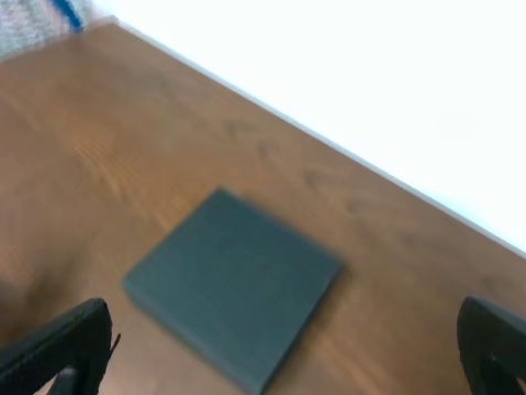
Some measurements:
- What is the distance between the camera and the dark teal matte cardboard box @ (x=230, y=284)? Tell me briefly.
- 16.7 inches.
- What side-to-side motion aligns the claw with the dark teal matte cardboard box? Reply in plain English.
- For the dark teal matte cardboard box: 2.4 inches to the left.
